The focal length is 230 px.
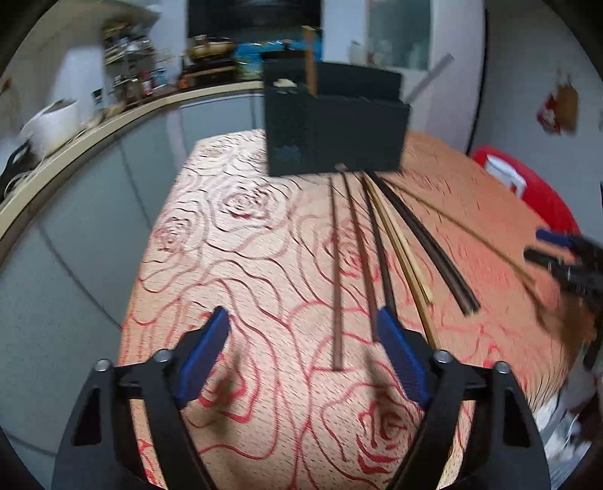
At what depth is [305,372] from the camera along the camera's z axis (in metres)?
0.13

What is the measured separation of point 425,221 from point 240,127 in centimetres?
104.4

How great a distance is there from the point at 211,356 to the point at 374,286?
134mm

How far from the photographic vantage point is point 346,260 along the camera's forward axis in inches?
7.90

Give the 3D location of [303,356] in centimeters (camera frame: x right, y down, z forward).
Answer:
(0.2, 6.8, 14.0)

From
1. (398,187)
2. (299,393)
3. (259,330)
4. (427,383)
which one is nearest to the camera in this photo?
(427,383)

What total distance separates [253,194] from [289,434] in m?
0.26

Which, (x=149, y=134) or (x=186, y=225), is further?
(x=149, y=134)

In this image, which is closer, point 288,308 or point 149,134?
point 288,308

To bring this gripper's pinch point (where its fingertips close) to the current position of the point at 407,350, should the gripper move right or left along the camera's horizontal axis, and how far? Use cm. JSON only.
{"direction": "right", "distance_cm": 4.1}

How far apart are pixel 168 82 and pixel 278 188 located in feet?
4.95

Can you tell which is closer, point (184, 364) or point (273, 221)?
point (184, 364)

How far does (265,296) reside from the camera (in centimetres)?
17.3

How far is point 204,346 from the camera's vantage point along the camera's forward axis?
0.08 meters

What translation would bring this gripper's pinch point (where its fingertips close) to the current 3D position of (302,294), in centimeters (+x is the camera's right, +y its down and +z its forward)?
(0.1, -0.1, 4.4)

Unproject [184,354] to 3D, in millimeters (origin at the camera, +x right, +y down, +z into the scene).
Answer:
(-44, 39, 73)

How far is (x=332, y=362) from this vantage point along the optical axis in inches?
5.36

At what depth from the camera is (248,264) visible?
0.20 metres

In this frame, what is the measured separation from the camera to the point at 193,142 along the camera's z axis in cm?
100.0

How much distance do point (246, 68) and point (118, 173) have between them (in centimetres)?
117.7

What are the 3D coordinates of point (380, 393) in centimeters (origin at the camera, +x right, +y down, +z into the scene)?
(5.0, 8.9, 11.9)

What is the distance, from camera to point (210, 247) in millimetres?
213

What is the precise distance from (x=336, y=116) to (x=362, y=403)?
0.997ft

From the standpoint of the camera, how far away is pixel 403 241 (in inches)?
8.37

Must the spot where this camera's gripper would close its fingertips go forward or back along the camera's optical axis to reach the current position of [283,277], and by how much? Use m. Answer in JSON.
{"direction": "forward", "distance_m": 0.057}

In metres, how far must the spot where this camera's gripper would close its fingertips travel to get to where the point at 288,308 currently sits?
0.04

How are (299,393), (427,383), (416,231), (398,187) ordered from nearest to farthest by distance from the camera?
1. (427,383)
2. (299,393)
3. (416,231)
4. (398,187)
